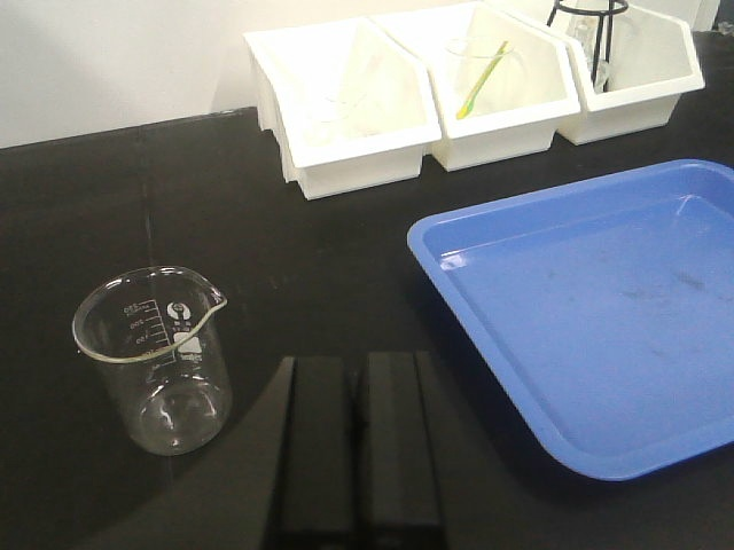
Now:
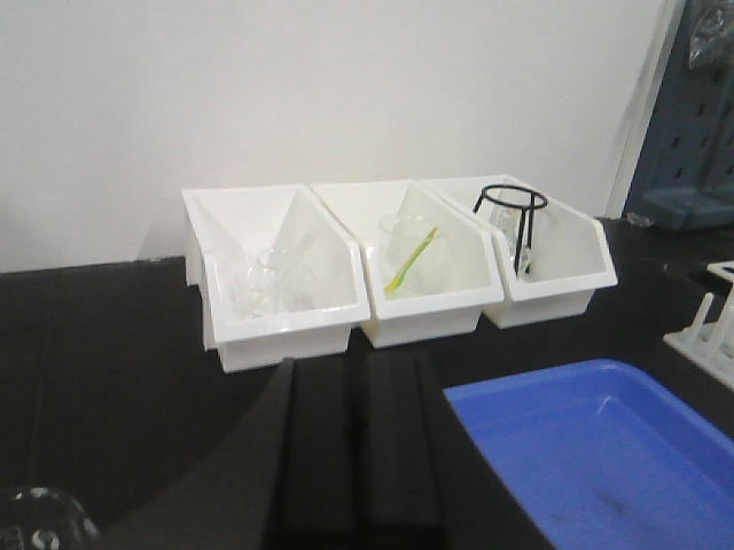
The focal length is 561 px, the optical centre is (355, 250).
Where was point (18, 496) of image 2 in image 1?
[150, 276]
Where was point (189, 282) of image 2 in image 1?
[263, 127]
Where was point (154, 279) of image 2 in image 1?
[230, 127]
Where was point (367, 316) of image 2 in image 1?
[438, 137]
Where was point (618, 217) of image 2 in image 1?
[709, 29]
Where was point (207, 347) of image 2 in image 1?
[287, 180]
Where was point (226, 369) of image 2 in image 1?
[308, 196]
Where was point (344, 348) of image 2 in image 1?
[417, 174]
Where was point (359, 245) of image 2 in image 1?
[425, 66]
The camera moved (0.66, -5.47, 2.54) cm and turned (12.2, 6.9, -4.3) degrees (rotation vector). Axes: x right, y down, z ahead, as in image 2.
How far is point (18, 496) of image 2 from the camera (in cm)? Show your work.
Match in image 1: (150, 276)
Lens distortion: small
Corrected for the turn = (150, 276) rotated by (-12.2, -6.9, 4.3) degrees = (55, 384)
Shift in y = 384 - 496 = -112 px
Pixels from centre = 384 - 250 = 134 px
Depth = (focal length · move down - pixels from centre · move ahead) / shift = (561 · (-5.47) - 134 · 2.54) / (-112) = (-3068.67 - 340.36) / (-112) = -3409.03 / (-112) = 30.4 cm
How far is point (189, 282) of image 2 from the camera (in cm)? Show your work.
Match in image 1: (263, 127)
Lens distortion: small
Corrected for the turn = (263, 127) rotated by (-12.2, -6.9, 4.3) degrees = (200, 238)
Shift in y = 238 - 282 = -44 px
Pixels from centre = 238 - 250 = -12 px
Depth = (focal length · move down - pixels from centre · move ahead) / shift = (561 · (-5.47) - (-12) · 2.54) / (-44) = (-3068.67 - (-30.48)) / (-44) = -3038.19 / (-44) = 69.0 cm
